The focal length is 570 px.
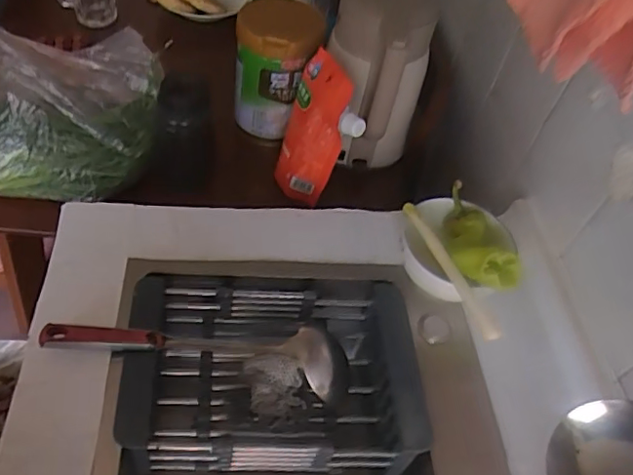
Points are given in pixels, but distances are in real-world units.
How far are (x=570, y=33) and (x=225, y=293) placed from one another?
445mm

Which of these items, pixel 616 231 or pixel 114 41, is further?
pixel 114 41

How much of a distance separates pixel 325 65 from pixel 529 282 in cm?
39.0

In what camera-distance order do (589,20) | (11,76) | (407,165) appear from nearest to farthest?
(589,20) → (11,76) → (407,165)

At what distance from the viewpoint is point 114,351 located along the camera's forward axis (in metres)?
0.582

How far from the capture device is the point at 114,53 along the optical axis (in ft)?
2.609

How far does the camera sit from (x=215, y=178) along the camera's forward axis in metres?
1.071

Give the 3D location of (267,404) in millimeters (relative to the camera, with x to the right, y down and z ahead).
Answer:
(-55, 181, 624)

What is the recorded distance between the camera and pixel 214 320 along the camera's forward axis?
0.727m

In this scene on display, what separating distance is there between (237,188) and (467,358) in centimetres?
52.8

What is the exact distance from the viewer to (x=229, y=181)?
3.417 feet

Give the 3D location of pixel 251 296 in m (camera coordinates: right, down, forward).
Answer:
(-0.082, 0.072, 0.695)

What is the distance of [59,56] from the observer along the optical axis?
2.585 feet

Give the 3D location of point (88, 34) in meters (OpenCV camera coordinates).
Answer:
(-0.461, -0.411, 1.088)

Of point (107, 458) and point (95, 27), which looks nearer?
point (107, 458)

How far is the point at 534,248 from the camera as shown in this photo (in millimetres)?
780

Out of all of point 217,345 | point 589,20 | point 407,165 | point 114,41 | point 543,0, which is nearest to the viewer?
point 589,20

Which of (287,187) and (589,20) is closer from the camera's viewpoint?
(589,20)

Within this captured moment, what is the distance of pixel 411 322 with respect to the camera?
68.1 cm

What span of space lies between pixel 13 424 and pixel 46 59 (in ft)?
1.729

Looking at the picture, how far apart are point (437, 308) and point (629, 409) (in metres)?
0.313

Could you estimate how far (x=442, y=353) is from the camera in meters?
0.676

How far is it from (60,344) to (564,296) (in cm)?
58.2
